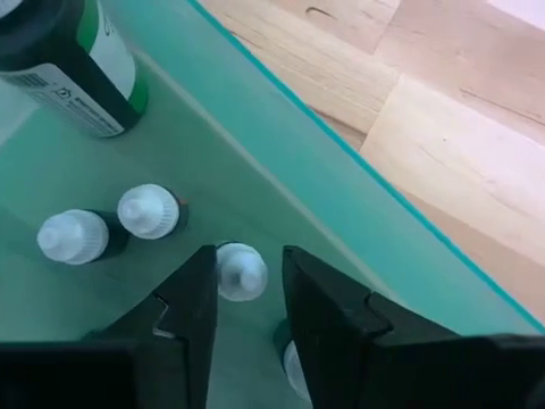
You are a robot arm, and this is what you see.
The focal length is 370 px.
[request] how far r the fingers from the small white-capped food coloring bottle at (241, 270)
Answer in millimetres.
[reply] 16 mm
